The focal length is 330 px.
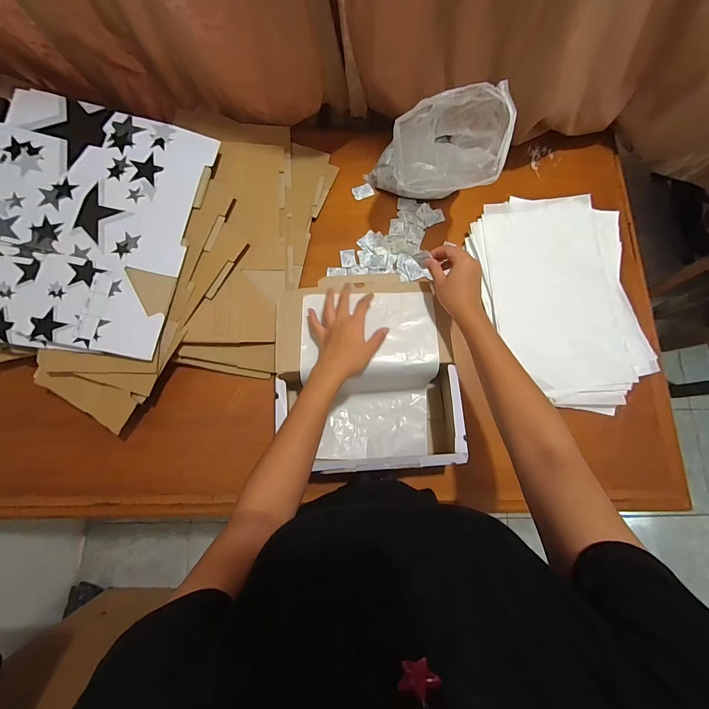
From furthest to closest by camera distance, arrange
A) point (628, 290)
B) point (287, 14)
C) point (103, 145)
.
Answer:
point (628, 290), point (103, 145), point (287, 14)

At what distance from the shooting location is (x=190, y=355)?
0.587m

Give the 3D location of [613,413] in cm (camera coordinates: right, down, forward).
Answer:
(46.4, 10.6, 58.7)

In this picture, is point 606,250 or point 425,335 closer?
point 425,335

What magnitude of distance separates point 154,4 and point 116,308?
1.462ft

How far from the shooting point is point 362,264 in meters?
0.645

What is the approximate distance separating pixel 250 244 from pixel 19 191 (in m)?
0.382

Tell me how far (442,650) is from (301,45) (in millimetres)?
897

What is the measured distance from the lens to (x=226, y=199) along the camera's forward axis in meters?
0.602

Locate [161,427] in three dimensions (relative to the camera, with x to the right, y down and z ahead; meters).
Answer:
(-0.345, 0.130, 0.585)

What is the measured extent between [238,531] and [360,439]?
11.17 inches

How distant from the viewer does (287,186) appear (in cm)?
65.0

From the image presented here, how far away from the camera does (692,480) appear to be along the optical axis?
1.345 meters

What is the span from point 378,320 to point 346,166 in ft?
1.261

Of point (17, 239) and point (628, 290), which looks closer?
point (17, 239)

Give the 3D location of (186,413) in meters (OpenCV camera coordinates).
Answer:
(-0.302, 0.106, 0.591)

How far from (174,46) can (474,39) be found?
1.581 ft

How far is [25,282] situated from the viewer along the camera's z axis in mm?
538

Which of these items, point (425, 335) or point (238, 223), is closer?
point (425, 335)

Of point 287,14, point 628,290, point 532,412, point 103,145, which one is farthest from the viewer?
point 628,290

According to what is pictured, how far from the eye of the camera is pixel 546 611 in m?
0.368

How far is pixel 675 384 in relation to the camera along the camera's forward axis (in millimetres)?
1427

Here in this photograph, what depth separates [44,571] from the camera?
1360 mm
